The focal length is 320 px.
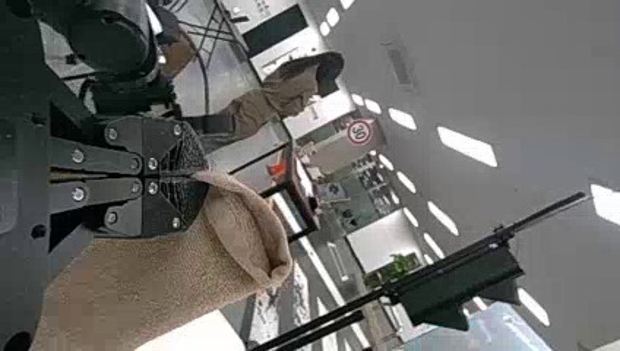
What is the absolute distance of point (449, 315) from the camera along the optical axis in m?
1.88

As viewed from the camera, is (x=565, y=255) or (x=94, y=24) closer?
(x=94, y=24)

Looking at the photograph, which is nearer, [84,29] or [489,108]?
[84,29]

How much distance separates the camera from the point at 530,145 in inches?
124.11

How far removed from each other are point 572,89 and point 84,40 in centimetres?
309.4

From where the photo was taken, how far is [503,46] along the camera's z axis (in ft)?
9.46

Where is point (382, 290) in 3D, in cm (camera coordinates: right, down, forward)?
(41.7, 71.8, 195.6)

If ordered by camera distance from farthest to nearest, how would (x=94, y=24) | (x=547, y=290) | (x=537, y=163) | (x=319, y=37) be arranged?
(x=319, y=37) → (x=547, y=290) → (x=537, y=163) → (x=94, y=24)

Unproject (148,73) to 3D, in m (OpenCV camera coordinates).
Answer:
(-0.211, -0.128, 0.401)

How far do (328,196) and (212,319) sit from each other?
151.9cm

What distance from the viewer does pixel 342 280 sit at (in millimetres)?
7494

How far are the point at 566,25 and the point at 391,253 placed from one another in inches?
307.92

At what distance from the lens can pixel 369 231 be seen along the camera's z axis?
363.42 inches

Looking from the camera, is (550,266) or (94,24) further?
(550,266)

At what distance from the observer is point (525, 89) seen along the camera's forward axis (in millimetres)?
2867

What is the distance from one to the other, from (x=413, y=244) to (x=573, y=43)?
7.61 m

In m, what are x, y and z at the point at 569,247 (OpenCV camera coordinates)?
(2.502, 0.725, 3.087)

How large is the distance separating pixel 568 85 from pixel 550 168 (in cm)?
92.6

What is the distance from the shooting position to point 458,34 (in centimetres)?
341.0

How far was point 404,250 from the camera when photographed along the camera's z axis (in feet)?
30.28

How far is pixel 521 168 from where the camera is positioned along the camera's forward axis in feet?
11.33

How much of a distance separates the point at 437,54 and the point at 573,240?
252.7 centimetres

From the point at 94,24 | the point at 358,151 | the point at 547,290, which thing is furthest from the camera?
the point at 358,151
